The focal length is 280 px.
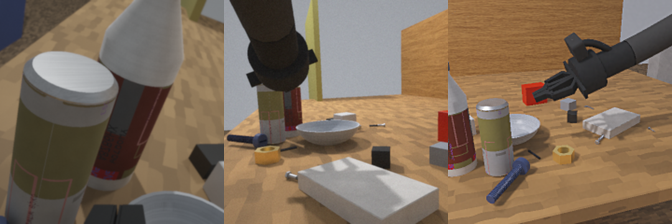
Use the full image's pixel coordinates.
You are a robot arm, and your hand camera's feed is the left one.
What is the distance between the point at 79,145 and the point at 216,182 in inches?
7.41

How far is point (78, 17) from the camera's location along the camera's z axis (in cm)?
68.1

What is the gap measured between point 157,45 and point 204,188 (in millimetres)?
186

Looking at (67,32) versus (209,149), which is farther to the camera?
(67,32)

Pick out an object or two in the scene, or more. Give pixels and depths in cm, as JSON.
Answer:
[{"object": "can", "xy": [57, 136], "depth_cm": 15.4}, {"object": "bottle", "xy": [142, 83], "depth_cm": 20.6}, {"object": "block", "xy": [210, 157], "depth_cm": 31.9}]

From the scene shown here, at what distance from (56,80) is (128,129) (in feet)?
0.318

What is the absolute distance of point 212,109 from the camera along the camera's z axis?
48.3 cm

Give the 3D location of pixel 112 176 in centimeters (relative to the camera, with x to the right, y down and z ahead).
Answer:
(0.1, 6.0, 26.1)

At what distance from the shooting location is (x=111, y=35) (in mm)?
208

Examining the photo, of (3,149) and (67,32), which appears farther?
(67,32)

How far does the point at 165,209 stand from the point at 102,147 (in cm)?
7.7

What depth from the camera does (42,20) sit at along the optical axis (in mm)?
2755

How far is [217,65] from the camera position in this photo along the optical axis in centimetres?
70.1

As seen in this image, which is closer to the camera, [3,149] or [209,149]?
[3,149]

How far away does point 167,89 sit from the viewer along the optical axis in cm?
22.1

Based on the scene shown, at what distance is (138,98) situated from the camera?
0.214 m

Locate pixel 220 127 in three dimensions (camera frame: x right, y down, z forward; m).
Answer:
(0.175, 0.025, 0.437)

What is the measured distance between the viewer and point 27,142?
163mm
